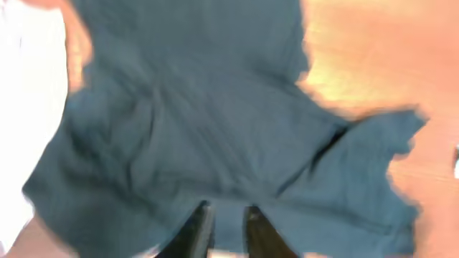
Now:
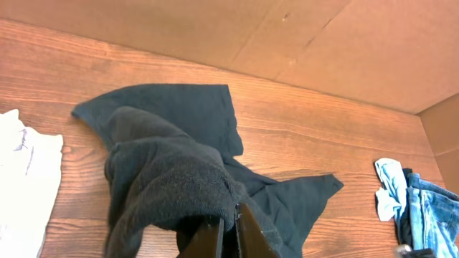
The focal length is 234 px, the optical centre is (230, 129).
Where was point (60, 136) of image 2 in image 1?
[58, 12]
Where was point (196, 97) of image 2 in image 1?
out of view
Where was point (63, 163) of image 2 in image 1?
[69, 55]
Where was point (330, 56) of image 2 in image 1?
out of view
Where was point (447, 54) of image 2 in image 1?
out of view
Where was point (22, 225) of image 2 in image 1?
[24, 135]
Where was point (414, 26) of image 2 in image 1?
out of view
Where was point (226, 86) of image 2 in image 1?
out of view
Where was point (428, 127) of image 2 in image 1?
out of view
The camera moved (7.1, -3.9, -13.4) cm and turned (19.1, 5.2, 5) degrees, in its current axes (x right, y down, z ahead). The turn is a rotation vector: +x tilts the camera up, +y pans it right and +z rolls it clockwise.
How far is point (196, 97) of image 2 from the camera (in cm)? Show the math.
Same point in image 1: out of view, so can't triangulate
Depth by eye ≈ 56.4 cm
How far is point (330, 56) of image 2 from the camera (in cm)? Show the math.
Same point in image 1: out of view, so can't triangulate
Depth by eye ≈ 59.4 cm
